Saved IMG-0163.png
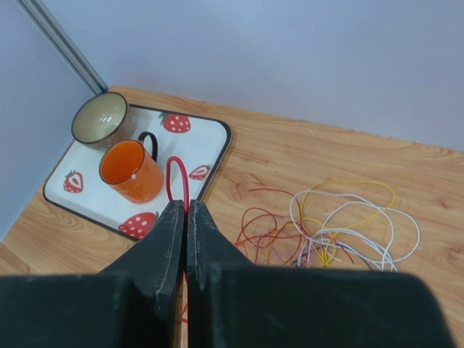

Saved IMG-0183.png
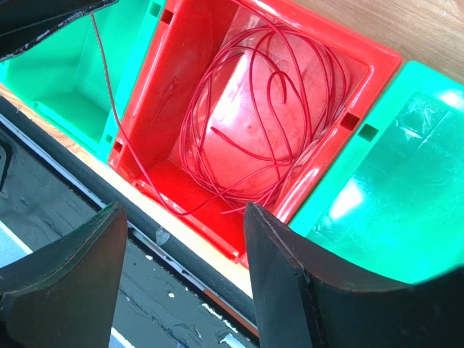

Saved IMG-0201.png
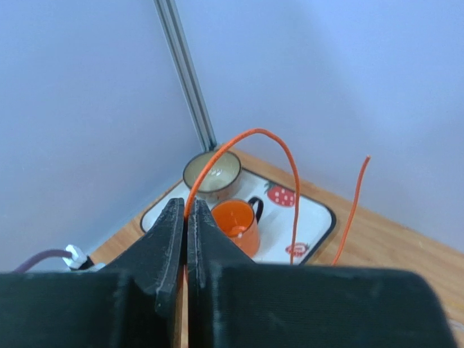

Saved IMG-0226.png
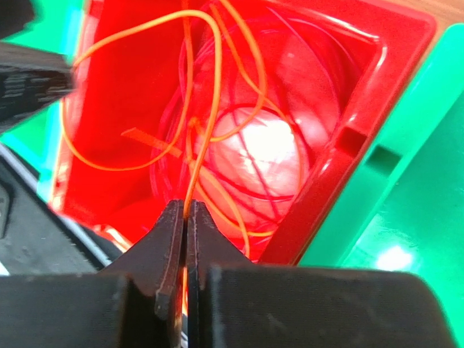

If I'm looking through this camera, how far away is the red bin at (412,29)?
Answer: That's 92 mm.
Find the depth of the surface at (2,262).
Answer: I'd estimate 387 mm.
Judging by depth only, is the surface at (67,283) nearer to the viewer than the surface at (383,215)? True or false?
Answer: true
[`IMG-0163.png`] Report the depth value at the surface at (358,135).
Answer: It's 609 mm away.
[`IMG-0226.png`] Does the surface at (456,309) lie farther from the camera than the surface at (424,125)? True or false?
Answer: true
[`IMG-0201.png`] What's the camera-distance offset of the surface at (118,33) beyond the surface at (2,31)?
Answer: Approximately 151 mm.
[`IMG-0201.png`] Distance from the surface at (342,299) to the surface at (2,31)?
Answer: That's roughly 685 mm.
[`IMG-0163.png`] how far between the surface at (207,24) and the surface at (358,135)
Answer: That's roughly 296 mm.
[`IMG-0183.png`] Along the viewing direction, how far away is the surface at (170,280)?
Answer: It's roughly 359 mm from the lens.
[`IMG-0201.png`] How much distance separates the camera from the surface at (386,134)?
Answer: About 587 mm.
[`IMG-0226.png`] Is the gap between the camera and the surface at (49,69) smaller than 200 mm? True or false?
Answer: true
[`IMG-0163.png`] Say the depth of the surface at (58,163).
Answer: Its depth is about 747 mm.
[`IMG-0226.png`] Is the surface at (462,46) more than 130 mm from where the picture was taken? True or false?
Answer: false
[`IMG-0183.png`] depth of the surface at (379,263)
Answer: It's about 276 mm away.
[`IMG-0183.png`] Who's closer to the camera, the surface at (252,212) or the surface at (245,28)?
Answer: Looks like the surface at (252,212).
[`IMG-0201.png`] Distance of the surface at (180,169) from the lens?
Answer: It's 953 mm away.
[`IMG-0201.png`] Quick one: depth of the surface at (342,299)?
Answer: It's roughly 34 mm from the lens.
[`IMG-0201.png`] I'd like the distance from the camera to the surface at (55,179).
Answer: It's about 710 mm away.
